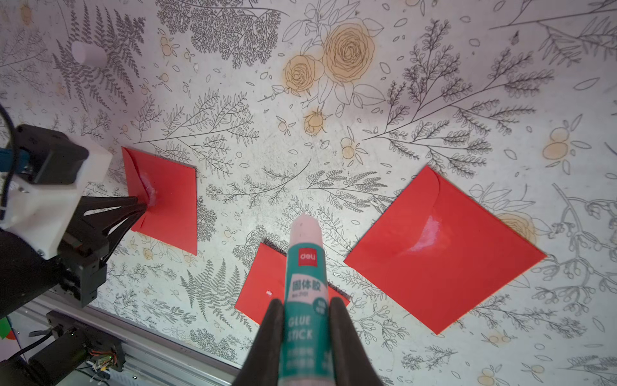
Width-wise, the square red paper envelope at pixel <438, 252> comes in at 110 millimeters.
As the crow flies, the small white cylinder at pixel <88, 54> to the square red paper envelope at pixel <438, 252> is 393 millimeters.
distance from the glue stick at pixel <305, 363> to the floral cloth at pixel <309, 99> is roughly 174 millimeters
